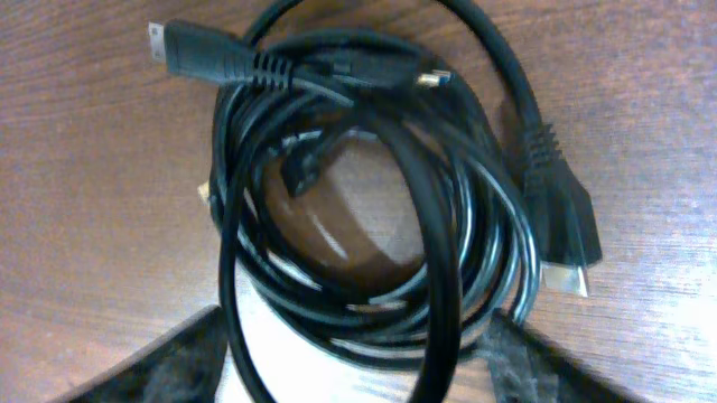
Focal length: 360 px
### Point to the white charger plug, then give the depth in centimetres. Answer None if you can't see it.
None

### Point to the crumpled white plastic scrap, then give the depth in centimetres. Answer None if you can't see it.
None

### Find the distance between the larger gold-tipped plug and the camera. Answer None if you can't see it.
10.8 cm.

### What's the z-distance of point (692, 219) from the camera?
10.6 cm.

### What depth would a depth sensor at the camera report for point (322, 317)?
15.3 cm.

